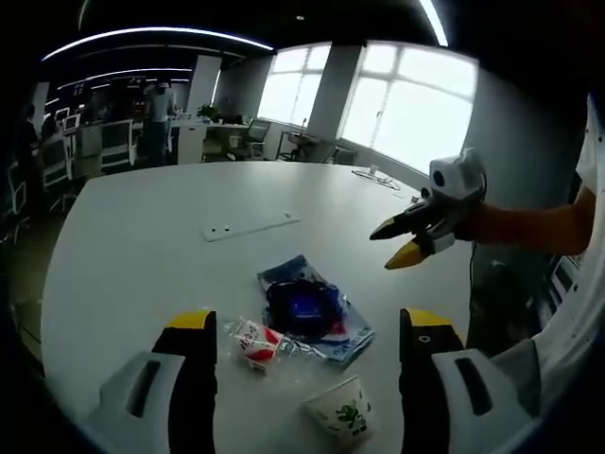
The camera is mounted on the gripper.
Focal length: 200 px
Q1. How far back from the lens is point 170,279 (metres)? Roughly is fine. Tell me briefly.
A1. Along the camera's viewing axis, point 170,279 is 0.28 m out.

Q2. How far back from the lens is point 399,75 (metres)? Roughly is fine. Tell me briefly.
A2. Along the camera's viewing axis, point 399,75 is 1.91 m out.

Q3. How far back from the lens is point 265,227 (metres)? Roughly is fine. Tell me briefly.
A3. Along the camera's viewing axis, point 265,227 is 0.51 m out.

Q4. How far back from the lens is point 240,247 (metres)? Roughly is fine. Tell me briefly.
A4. Along the camera's viewing axis, point 240,247 is 0.42 m out.

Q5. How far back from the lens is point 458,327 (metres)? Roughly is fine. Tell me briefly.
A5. Along the camera's viewing axis, point 458,327 is 0.33 m out.

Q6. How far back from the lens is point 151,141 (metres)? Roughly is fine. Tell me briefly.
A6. Along the camera's viewing axis, point 151,141 is 1.79 m out.

